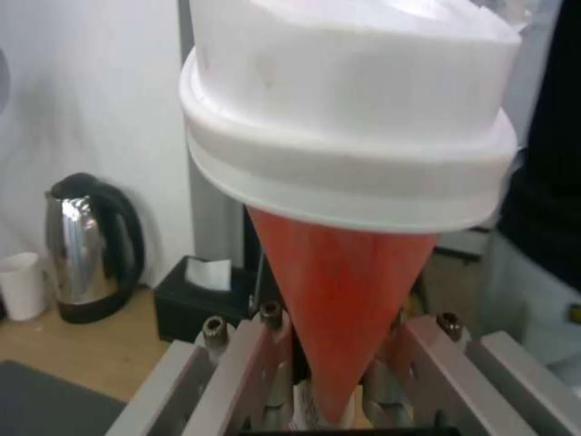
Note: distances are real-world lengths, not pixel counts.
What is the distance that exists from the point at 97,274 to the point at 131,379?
0.668 feet

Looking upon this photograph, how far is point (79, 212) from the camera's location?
597mm

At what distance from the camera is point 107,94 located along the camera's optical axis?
2.063ft

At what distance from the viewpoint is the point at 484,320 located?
74.9cm

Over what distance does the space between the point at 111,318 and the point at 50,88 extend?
42.0cm

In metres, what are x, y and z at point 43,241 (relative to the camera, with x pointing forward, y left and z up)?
(0.828, 0.704, -0.041)

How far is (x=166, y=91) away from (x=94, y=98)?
18.9 cm

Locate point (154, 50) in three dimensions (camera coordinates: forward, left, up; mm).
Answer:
(569, 268, 251)

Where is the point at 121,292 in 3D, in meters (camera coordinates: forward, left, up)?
(0.690, 0.401, -0.126)

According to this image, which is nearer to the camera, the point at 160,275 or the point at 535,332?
the point at 535,332

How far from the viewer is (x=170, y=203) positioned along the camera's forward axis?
0.674m

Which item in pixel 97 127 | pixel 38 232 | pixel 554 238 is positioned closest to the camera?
pixel 554 238

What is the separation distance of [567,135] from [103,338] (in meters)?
0.975

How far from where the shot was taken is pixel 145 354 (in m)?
0.599

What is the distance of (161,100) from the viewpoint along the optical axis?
0.598 meters

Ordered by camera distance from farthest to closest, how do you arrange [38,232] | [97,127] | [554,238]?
[38,232]
[97,127]
[554,238]

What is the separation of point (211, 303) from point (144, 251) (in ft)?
0.694

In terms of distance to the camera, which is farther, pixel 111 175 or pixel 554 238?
pixel 111 175

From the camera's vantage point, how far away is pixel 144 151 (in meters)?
0.649

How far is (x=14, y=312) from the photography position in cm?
63.5

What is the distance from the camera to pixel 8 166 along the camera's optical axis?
77.6cm
